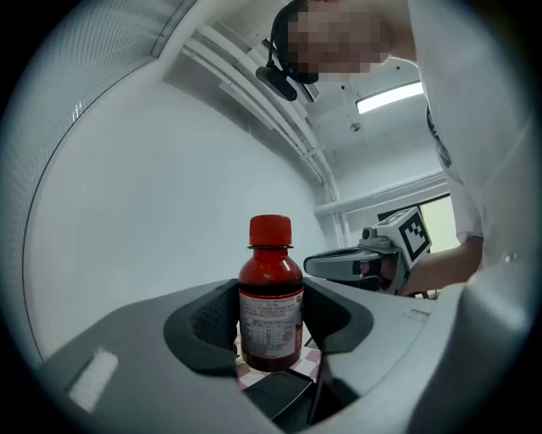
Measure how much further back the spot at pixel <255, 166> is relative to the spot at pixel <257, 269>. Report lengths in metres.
1.041 m
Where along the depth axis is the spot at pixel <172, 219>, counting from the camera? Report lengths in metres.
0.547 m
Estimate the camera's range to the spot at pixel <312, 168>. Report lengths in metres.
2.311 m
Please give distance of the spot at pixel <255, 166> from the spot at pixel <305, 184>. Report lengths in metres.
1.031 m
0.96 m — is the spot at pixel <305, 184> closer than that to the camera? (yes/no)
No
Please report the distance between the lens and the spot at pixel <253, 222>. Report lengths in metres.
0.101 m
